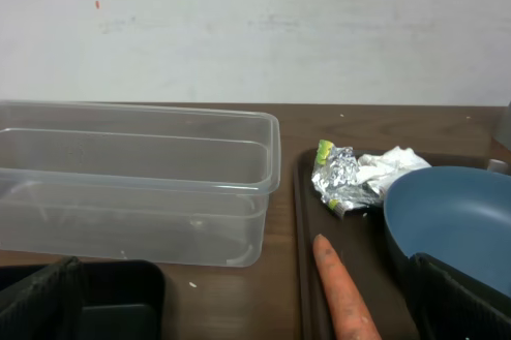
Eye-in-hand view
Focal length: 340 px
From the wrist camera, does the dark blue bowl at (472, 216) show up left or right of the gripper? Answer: right
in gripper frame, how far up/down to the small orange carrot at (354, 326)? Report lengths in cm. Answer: 13.5 cm down
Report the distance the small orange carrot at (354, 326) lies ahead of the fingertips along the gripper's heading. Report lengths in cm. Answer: 8.3 cm
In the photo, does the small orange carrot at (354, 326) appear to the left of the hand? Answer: no
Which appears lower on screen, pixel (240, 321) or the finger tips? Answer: pixel (240, 321)
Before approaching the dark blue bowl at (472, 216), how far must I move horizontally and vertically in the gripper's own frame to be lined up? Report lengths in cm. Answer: 23.9 cm right, 14.1 cm down
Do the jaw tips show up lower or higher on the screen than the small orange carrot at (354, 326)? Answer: higher
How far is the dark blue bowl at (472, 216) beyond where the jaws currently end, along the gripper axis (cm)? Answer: 21.7 cm
